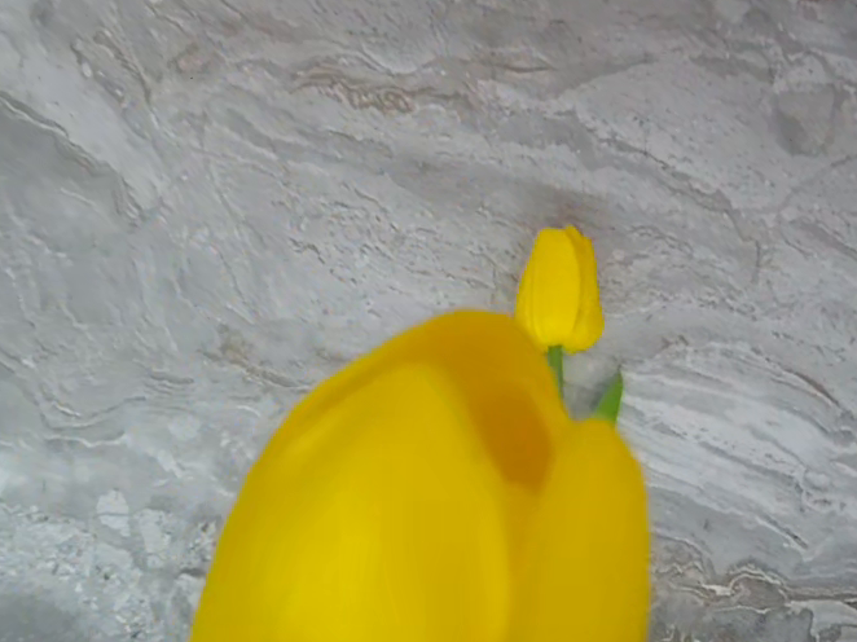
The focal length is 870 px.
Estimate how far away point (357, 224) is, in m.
0.356
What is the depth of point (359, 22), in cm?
37.4
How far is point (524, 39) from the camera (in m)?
0.377
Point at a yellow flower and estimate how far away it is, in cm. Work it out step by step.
Pixel: (557, 284)
Edges: (559, 229), (559, 344)
Apparent size = 344 - 229 = 115 px
Actual size ≈ 4.2 cm
Distance from the camera = focal length · actual size / apparent size = 870 · 4.2 / 115 = 31.8 cm
